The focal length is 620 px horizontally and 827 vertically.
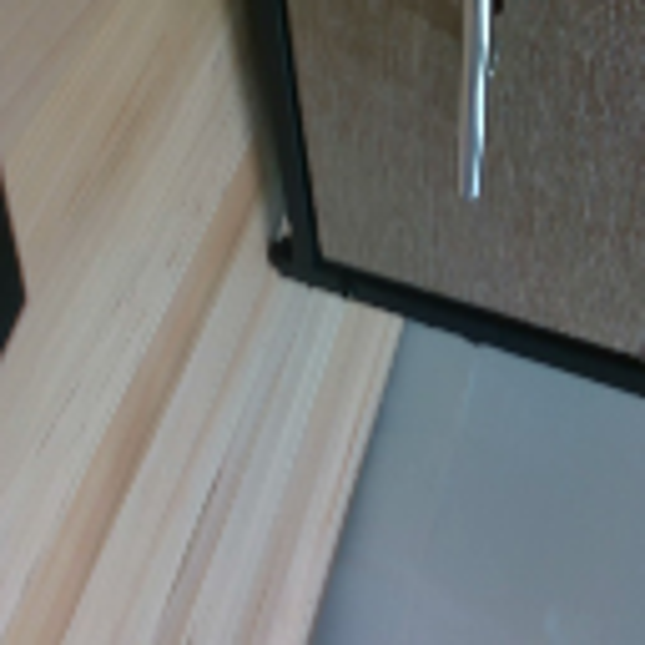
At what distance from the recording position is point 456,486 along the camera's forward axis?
0.742 meters

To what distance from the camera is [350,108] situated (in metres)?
0.339

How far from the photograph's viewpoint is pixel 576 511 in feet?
2.323

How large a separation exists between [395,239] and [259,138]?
9.9cm

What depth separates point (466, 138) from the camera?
292 mm

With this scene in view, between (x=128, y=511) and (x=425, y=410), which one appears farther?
(x=425, y=410)

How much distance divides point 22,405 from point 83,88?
0.099 m

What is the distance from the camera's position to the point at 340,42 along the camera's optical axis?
319 mm

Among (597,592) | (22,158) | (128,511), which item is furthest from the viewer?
(597,592)

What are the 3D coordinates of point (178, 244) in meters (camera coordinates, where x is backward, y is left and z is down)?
(-0.333, 0.077, -0.031)

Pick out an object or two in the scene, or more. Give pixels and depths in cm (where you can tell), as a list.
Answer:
- silver bar [471,103]
- brown panel [405,153]: 34.1 cm

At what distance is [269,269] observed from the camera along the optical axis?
0.438 metres

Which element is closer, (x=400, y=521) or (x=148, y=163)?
(x=148, y=163)

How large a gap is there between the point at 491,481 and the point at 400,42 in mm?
521

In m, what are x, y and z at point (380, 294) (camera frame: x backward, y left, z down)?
(-0.410, -0.038, -0.013)

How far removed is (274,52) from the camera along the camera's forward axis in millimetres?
334

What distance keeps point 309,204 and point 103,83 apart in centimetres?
15.2

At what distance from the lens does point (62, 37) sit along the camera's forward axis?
0.794 feet
